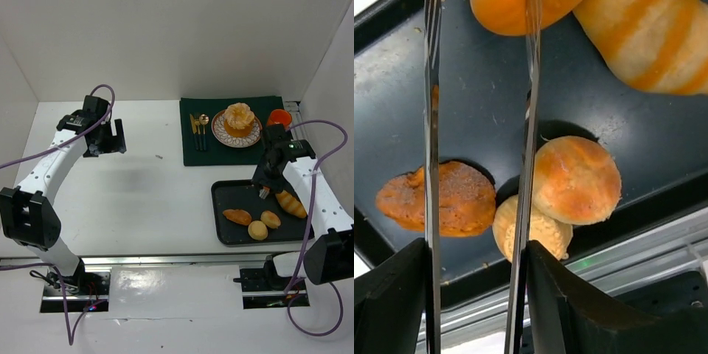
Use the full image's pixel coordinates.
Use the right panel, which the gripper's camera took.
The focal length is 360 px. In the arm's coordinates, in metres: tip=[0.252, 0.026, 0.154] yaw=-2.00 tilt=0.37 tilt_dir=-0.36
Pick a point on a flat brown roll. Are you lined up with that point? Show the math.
Flat brown roll: at (465, 199)
Going straight down, the gripper lands at: (488, 138)
Offset right in the picture ≈ -0.016 m
Offset up in the picture ≈ -0.037 m
Picture right, in the arm's axes = (cos(yaw), sin(yaw)) = (cos(-2.00), sin(-2.00)) = (-0.416, -0.909)
Picture up, in the arm's axes = (-sin(yaw), cos(yaw)) = (0.909, -0.416)
Move = offset right × picture right + offset up × picture up = -0.016 × (-0.416, -0.909) + (-0.037) × (0.909, -0.416) = (-0.027, 0.030) m
New position = tip + move = (0.252, 0.026) + (-0.027, 0.030) = (0.225, 0.056) m
Distance to move = √((-0.027)² + 0.030²) = 0.040 m
Lined up (within 0.02 m)? 0.040 ≥ 0.02, so no
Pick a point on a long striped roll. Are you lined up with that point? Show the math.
Long striped roll: at (663, 37)
Going straight down, the gripper lands at: (488, 138)
Offset right in the picture ≈ 0.102 m
Offset up in the picture ≈ 0.074 m
Picture right, in the arm's axes = (cos(yaw), sin(yaw)) = (cos(-2.00), sin(-2.00)) = (-0.416, -0.909)
Picture up, in the arm's axes = (-sin(yaw), cos(yaw)) = (0.909, -0.416)
Move = offset right × picture right + offset up × picture up = 0.102 × (-0.416, -0.909) + 0.074 × (0.909, -0.416) = (0.025, -0.124) m
New position = tip + move = (0.252, 0.026) + (0.025, -0.124) = (0.277, -0.098) m
Distance to move = √(0.025² + (-0.124)²) = 0.126 m
Lined up (within 0.02 m)? 0.126 ≥ 0.02, so no
